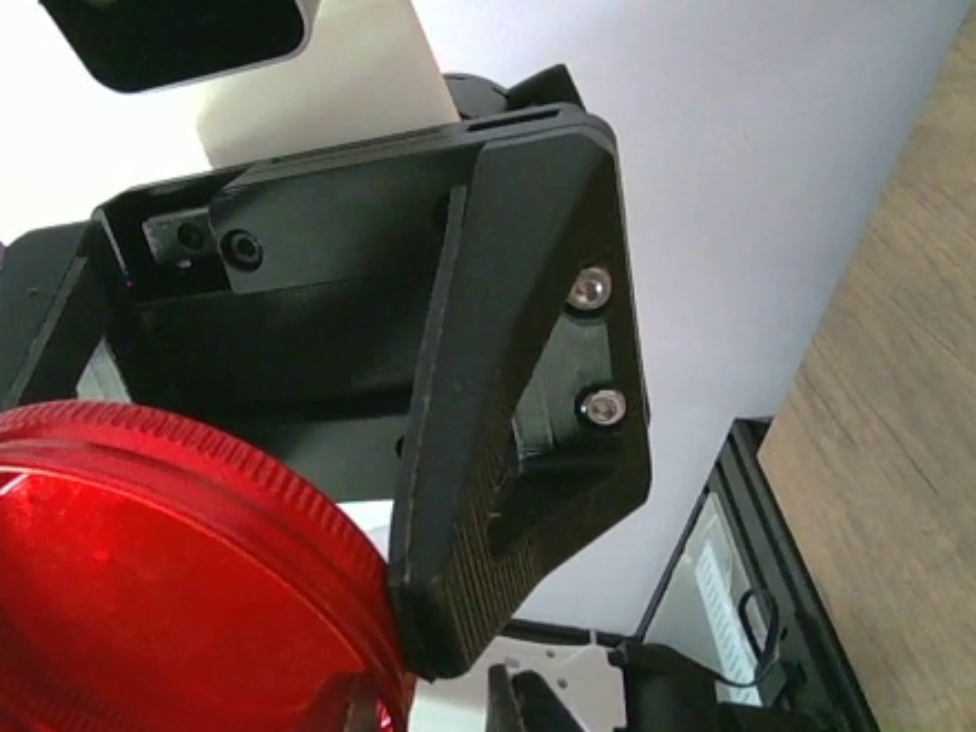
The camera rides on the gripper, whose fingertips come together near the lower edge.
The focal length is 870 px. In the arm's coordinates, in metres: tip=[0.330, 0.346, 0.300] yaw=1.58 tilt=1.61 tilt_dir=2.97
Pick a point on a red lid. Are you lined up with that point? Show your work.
Red lid: pixel (107, 595)
Spot straight below the gripper: (431, 718)
Gap right in the image ≈ 0.000 m
Gap up in the image ≈ 0.012 m
Image right, in the arm's axes = (cos(yaw), sin(yaw)) = (cos(1.58), sin(1.58)) = (-0.009, 1.000)
Image up, in the arm's axes = (-sin(yaw), cos(yaw)) = (-1.000, -0.009)
Move = gap right × image right + gap up × image up = 0.000 × (-0.009, 1.000) + 0.012 × (-1.000, -0.009) = (-0.012, 0.000) m
Goal = tip + move = (0.330, 0.346) + (-0.012, 0.000) = (0.318, 0.346) m
Distance to move = √((-0.012)² + 0.000²) = 0.012 m
Lined up (within 0.02 m)? 0.012 < 0.02, so yes
